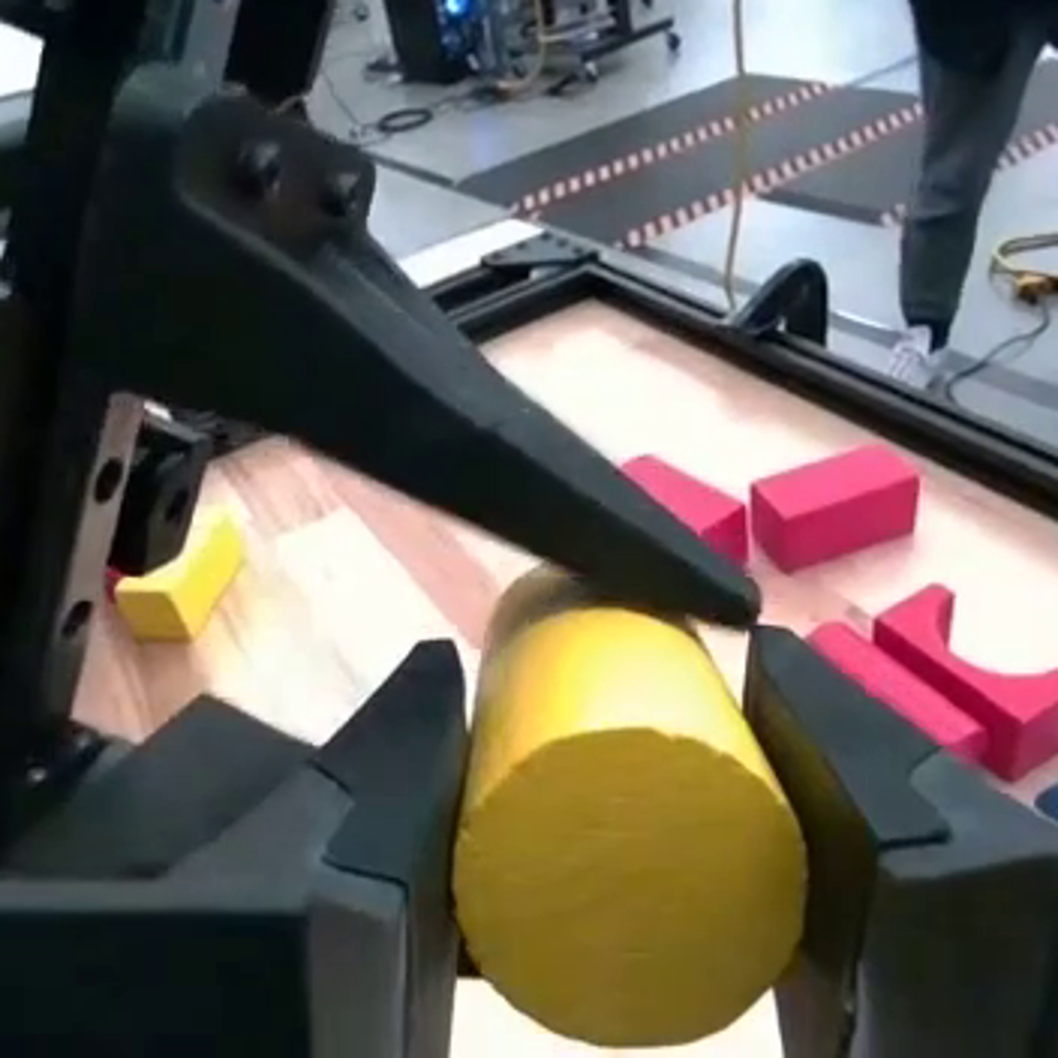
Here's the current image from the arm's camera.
Operator: Imagine someone sliding the red block @ 834,506 over to the yellow block @ 626,879. Right or left, in the image?
Robot: left
Operator: What vertical direction in the picture is the yellow block @ 626,879 from the red block @ 834,506, up or down?
Robot: down
Operator: in terms of distance from the camera, is the red block @ 834,506 farther or closer than the yellow block @ 626,879?
Robot: farther
Operator: Is the red block @ 834,506 narrow enough to fit between fingers with a 2 cm opening? Reply YES or NO.
Robot: NO.
